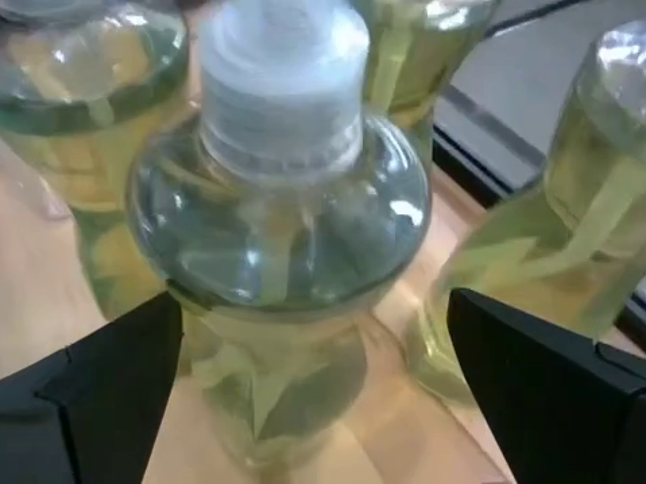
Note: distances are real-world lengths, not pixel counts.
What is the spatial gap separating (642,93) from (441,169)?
9.94 inches

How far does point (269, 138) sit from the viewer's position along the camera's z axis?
0.082m

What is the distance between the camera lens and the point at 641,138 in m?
0.119

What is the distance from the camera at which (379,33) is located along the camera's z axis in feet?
0.479

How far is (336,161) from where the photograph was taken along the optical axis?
91mm

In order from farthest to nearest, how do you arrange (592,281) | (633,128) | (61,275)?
(61,275) > (592,281) > (633,128)

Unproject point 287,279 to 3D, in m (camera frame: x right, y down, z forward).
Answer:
(-0.008, 0.008, 0.093)

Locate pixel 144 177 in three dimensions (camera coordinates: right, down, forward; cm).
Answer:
(-4.1, -1.5, 9.8)

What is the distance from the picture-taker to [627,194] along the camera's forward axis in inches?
5.13

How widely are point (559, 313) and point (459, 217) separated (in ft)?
0.550

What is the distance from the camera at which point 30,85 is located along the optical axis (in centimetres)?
10.1

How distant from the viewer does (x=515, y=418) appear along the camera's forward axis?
8.6cm

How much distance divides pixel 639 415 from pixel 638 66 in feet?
0.324

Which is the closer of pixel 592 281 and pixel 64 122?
pixel 64 122

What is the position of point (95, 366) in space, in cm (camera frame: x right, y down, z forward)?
(-3.5, 1.9, 6.4)

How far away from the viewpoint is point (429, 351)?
0.250 metres

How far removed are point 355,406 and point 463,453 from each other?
63 mm

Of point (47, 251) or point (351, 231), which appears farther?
point (47, 251)

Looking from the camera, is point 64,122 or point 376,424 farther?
point 376,424

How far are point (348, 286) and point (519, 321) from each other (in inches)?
1.35

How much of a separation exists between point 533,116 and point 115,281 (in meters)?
1.879

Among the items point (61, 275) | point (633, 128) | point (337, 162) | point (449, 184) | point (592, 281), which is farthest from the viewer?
point (449, 184)

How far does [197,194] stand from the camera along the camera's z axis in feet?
0.309
